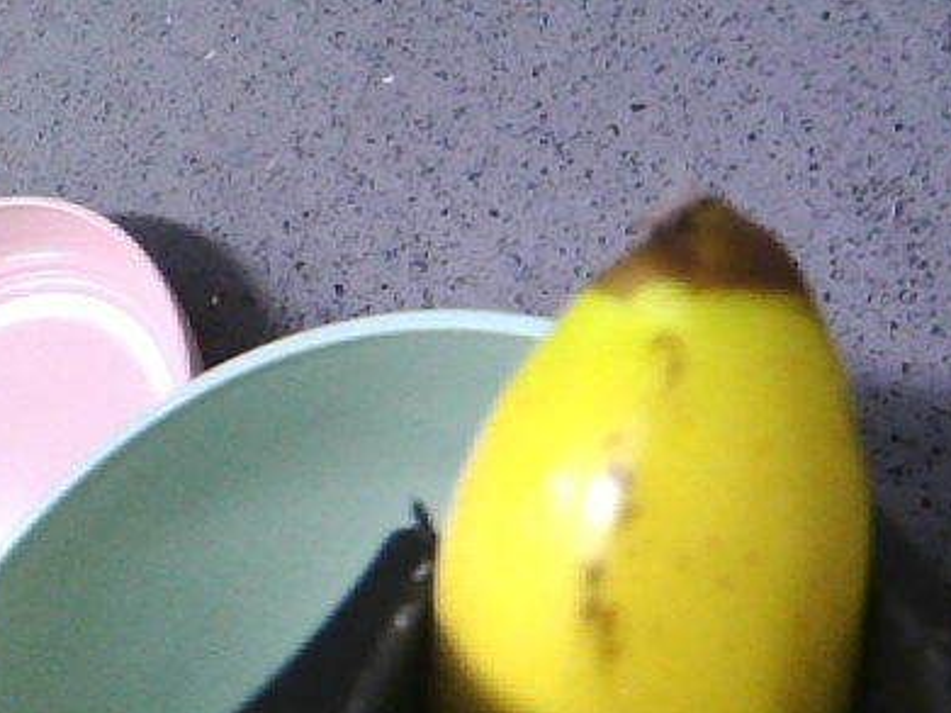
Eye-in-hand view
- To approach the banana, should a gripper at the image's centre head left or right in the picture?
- right
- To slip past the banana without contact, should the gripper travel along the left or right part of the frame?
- left
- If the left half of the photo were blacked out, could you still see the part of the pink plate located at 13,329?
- no
